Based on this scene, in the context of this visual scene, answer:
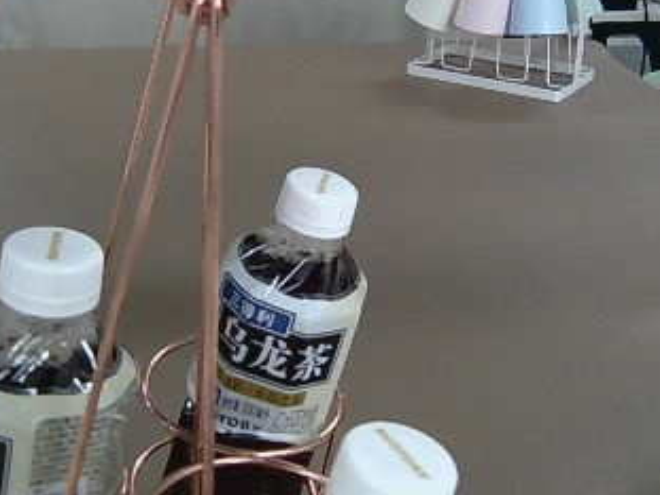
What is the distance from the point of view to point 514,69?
1.354 meters

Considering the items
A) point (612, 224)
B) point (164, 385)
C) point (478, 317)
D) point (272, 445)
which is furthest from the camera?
point (612, 224)

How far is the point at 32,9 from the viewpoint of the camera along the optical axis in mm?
1994

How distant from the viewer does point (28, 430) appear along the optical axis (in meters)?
0.327

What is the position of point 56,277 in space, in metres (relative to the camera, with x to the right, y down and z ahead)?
(-0.089, 0.010, 0.323)

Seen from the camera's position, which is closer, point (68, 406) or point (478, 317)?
point (68, 406)

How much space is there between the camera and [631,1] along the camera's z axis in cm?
217.1

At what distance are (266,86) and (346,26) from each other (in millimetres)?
825

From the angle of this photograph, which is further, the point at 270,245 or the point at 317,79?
the point at 317,79

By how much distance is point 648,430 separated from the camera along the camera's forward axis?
24.87 inches

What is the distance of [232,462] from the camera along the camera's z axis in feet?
1.362

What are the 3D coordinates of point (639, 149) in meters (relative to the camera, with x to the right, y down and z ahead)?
(0.347, -0.109, 1.085)

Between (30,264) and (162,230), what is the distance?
22.85 inches

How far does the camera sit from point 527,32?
121.5cm

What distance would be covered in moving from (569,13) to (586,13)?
37mm

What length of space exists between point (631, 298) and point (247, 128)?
529 millimetres

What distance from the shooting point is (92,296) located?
33.7 cm

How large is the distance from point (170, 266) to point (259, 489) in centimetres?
42.6

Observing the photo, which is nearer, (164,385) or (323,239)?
(323,239)

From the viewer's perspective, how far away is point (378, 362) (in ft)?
2.310

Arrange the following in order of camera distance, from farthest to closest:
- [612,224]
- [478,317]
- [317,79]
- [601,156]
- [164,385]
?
1. [317,79]
2. [601,156]
3. [612,224]
4. [478,317]
5. [164,385]

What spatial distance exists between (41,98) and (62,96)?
0.086 feet

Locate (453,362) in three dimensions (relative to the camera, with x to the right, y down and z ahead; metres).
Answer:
(0.088, 0.082, 0.704)
